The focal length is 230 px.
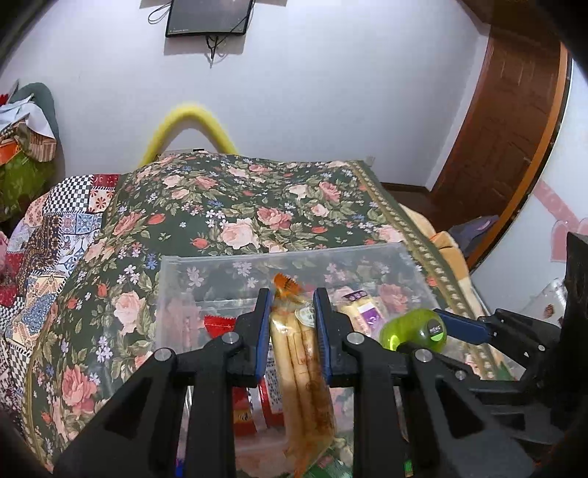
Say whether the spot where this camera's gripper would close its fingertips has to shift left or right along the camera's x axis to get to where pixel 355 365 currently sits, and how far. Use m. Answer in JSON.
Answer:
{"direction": "right", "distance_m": 0.021}

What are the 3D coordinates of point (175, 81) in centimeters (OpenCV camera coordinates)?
(-61.3, -80.4, 83.0)

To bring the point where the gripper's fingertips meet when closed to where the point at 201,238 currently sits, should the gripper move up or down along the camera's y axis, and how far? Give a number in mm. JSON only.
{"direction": "up", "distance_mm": 34}

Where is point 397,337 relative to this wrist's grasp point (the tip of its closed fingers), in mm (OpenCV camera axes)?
(71, 34, 2)

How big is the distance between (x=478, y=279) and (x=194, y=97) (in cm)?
191.4

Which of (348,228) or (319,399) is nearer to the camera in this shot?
(319,399)

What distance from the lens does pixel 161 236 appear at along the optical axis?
0.889 feet

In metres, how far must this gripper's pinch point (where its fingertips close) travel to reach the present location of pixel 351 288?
0.166

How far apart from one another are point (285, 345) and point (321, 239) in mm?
261

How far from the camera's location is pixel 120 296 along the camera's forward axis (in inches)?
7.77

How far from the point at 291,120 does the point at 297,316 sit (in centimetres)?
133.7

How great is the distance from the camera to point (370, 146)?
152.5 centimetres

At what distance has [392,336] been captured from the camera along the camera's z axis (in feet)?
0.447

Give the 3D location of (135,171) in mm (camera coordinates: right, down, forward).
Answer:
(-479, -198, 535)

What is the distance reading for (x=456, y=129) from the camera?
4.917 ft

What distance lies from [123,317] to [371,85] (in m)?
1.599

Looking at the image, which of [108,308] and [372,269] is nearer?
[108,308]

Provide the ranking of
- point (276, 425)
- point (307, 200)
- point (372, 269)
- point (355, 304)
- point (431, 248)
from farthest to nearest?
point (307, 200), point (431, 248), point (372, 269), point (355, 304), point (276, 425)

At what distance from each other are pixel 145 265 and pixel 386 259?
296mm

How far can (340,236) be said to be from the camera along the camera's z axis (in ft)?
1.192

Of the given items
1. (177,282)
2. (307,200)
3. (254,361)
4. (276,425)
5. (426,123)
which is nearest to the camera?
(254,361)

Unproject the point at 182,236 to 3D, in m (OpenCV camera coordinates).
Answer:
(-0.152, -0.001, 0.278)

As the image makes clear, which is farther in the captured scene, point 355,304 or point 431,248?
point 431,248

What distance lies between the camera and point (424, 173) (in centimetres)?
190.5

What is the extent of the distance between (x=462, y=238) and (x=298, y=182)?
146.5 centimetres

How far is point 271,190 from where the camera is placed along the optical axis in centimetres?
46.9

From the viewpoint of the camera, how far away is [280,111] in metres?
1.160
